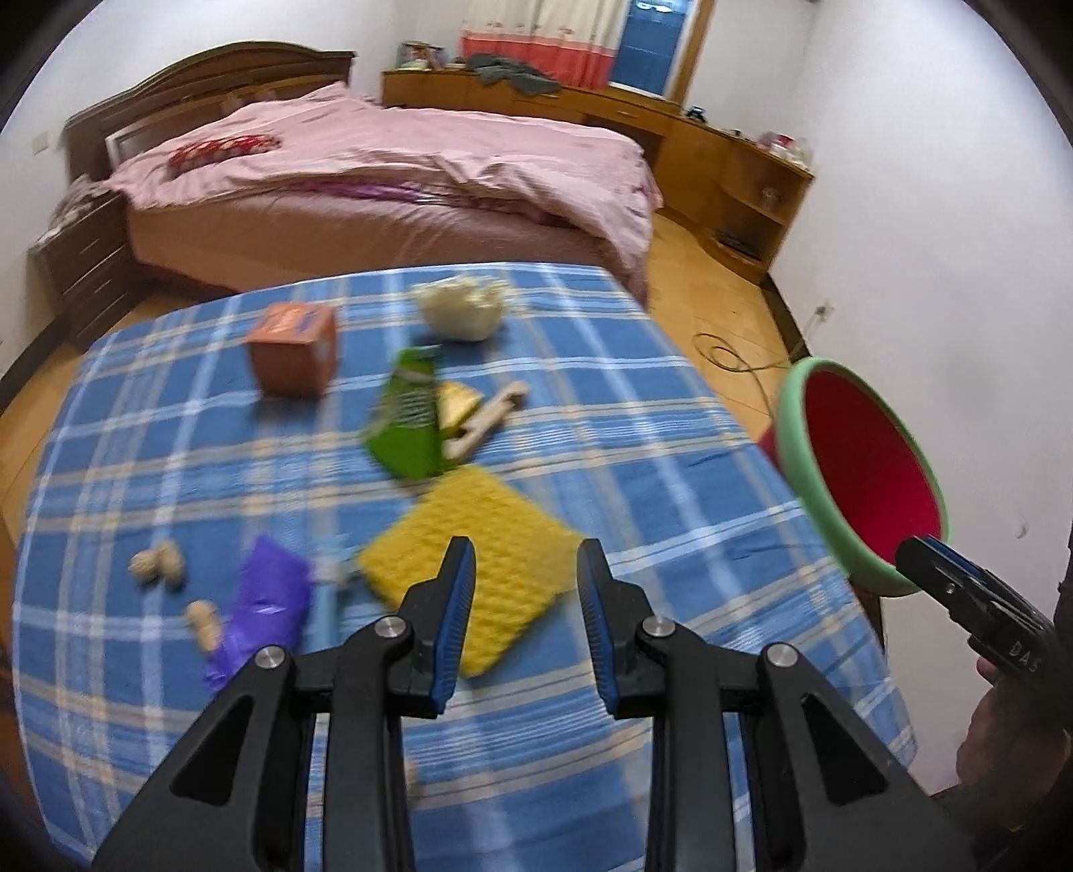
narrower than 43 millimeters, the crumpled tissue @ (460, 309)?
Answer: No.
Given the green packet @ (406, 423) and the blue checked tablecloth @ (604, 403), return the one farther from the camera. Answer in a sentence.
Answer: Out of the green packet @ (406, 423) and the blue checked tablecloth @ (604, 403), the one further from the camera is the blue checked tablecloth.
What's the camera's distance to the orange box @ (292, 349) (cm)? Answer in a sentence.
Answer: The estimated depth of the orange box @ (292, 349) from the camera is 20 centimeters.
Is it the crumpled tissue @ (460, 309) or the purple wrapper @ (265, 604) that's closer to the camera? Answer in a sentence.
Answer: In this photo, of the crumpled tissue @ (460, 309) and the purple wrapper @ (265, 604), the one closer to the camera is the purple wrapper.
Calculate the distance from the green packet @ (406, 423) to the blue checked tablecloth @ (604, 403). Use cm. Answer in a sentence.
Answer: The distance of the green packet @ (406, 423) from the blue checked tablecloth @ (604, 403) is about 14 centimeters.
